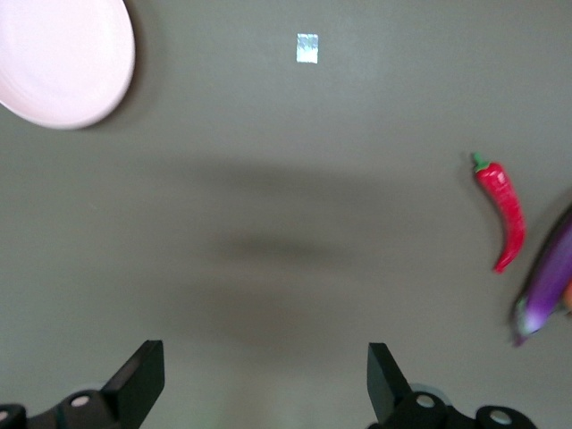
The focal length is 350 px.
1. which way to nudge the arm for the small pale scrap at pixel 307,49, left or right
right
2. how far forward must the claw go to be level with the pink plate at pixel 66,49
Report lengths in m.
0.263 m
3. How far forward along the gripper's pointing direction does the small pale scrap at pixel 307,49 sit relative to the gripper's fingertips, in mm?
261 mm
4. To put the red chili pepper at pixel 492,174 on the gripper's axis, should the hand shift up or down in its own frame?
up
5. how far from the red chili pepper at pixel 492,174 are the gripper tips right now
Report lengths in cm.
38.1 cm
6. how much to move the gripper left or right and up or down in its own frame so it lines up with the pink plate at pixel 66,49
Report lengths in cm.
left by 25.3 cm / up by 24.0 cm
